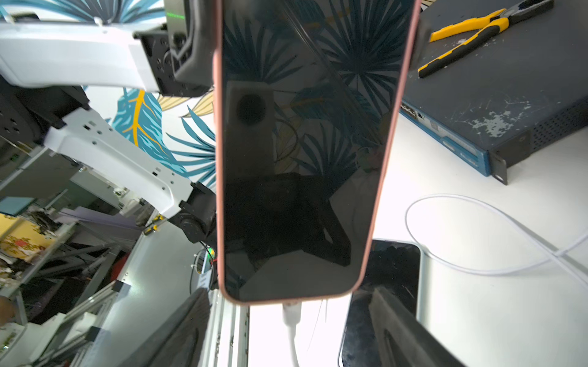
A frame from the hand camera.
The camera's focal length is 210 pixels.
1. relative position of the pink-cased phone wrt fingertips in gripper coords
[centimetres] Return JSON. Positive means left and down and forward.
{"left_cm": -4.4, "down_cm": -10.5, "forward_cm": 3.0}
